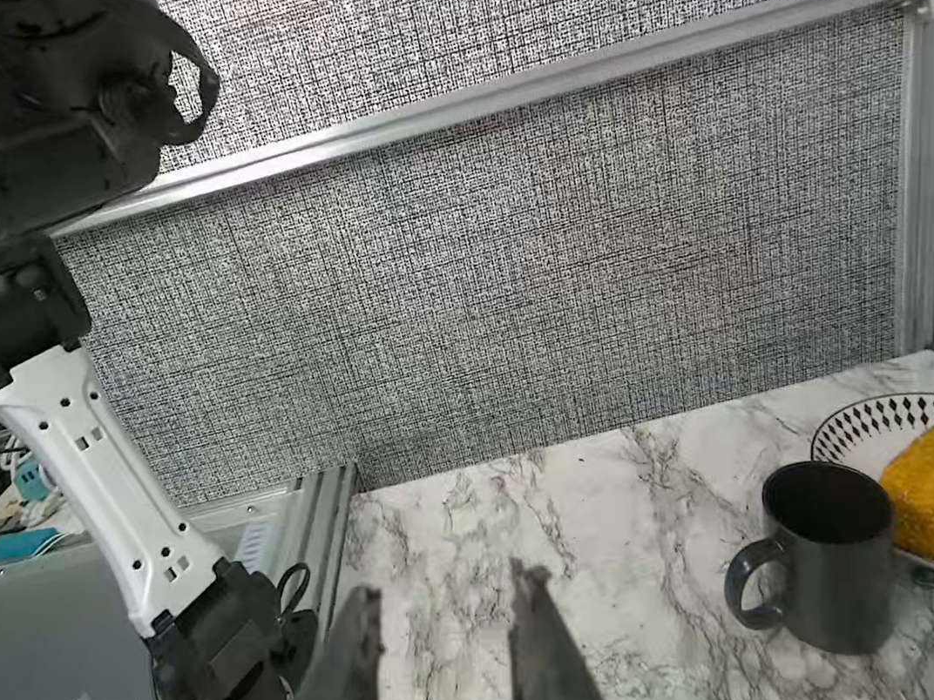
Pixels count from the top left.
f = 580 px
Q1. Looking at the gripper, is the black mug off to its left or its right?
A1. I'd say right.

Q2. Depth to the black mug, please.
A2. 392 mm or so.

